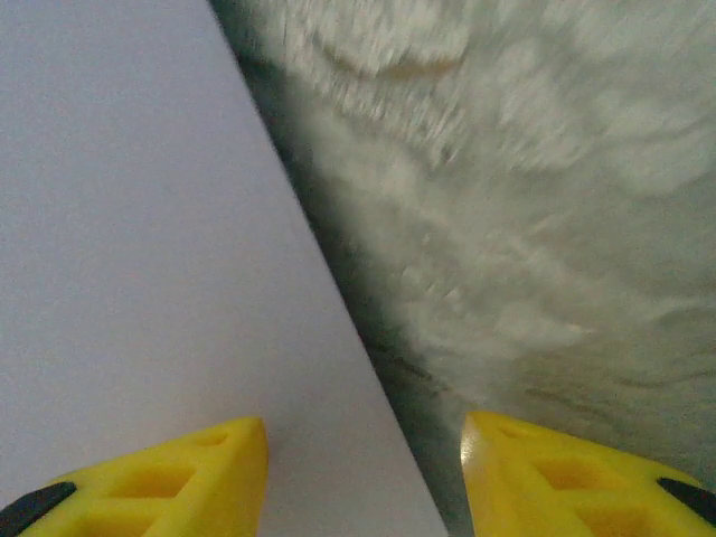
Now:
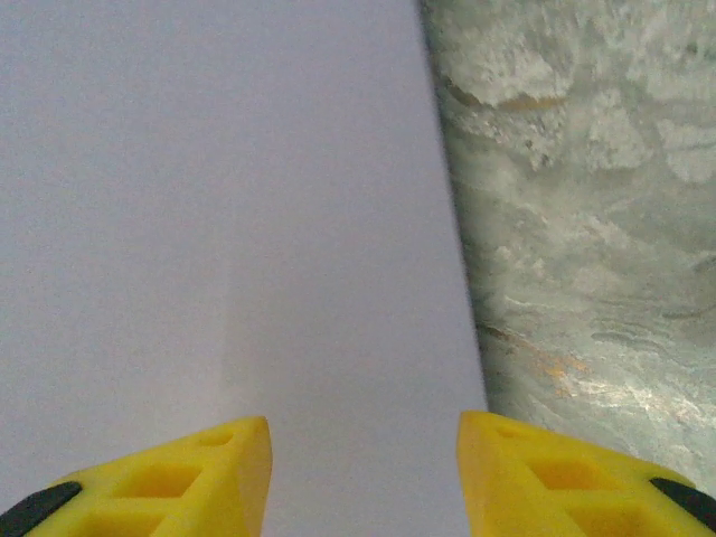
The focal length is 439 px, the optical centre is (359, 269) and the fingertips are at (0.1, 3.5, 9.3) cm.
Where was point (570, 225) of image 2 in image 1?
[486, 246]
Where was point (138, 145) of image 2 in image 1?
out of view
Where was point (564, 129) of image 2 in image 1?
[465, 106]
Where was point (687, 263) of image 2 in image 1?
[642, 313]
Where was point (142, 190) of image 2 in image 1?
out of view
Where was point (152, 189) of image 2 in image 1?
out of view
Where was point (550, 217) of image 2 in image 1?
[462, 234]
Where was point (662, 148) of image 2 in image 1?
[604, 138]
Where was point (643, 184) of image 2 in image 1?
[579, 194]
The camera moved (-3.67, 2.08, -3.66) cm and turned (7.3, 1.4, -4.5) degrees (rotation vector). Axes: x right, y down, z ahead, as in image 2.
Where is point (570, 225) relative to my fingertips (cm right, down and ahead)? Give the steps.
In image 1: (486, 246)
Lens distortion: small
Without the rotation = (486, 246) rotated by (-7.3, -1.4, 4.5) degrees = (474, 312)
Parallax in x = 474 - 570 = -96 px
Pixels from centre = 474 - 359 = 115 px
Depth = (focal length · move right - pixels from centre · move ahead) / parallax = (439 · (-3.67) - 115 · (-3.66)) / (-96) = (-1611.13 - (-420.9)) / (-96) = -1190.23 / (-96) = 12.4 cm
Right of the camera = (x - centre x) · depth / focal length = (570 - 359) · 12.4 / 439 = 6.0 cm
Down from the camera = (y - centre y) · depth / focal length = (225 - 269) · 12.4 / 439 = -1.2 cm
Offset = (right, down, depth) - fingertips = (6.0, -1.2, 12.4) - (0.1, 3.5, 9.3) = (5.9, -4.7, 3.1) cm
Would the fingertips close on that exact spot? no
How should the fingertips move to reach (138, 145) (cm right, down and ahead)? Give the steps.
In image 1: out of view, so can't triangulate
Estimated depth ≈ 12.3 cm
Right of the camera = (x - centre x) · depth / focal length = (138 - 359) · 12.3 / 439 = -6.2 cm
Down from the camera = (y - centre y) · depth / focal length = (145 - 269) · 12.3 / 439 = -3.5 cm
Offset = (right, down, depth) - fingertips = (-6.2, -3.5, 12.3) - (0.1, 3.5, 9.3) = (-6.3, -7.0, 3.0) cm
Would the fingertips close on that exact spot? no
